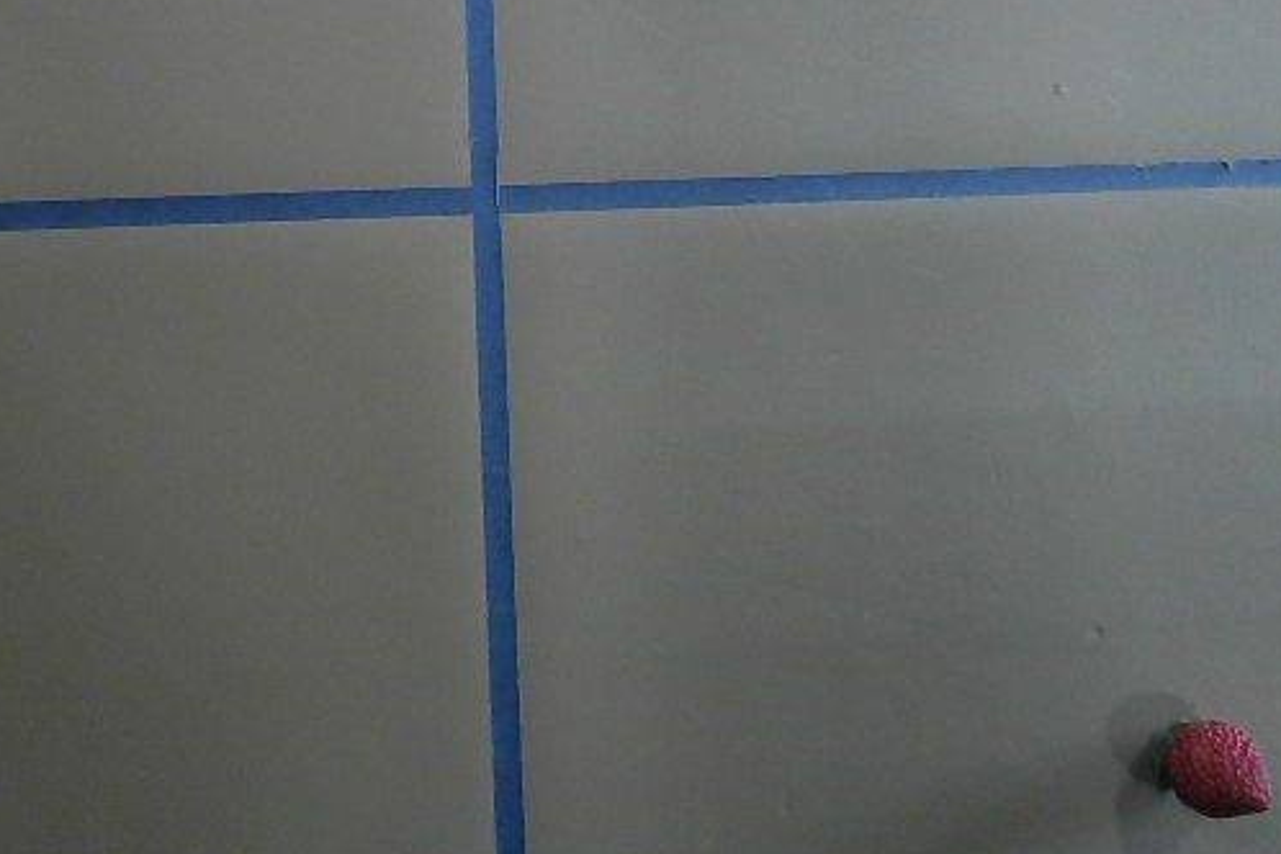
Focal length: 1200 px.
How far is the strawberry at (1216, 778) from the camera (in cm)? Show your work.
Physical size ≈ 3.0 cm
Opposite edges: (1216, 721), (1216, 816)
Size in pixels = 816 − 721 = 95 px
Depth = focal length × physical size / size in pixels = 1200 × 3.0 / 95 = 37.9 cm
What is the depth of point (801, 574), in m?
0.411
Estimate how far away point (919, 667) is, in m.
0.411
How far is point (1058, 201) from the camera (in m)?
0.425
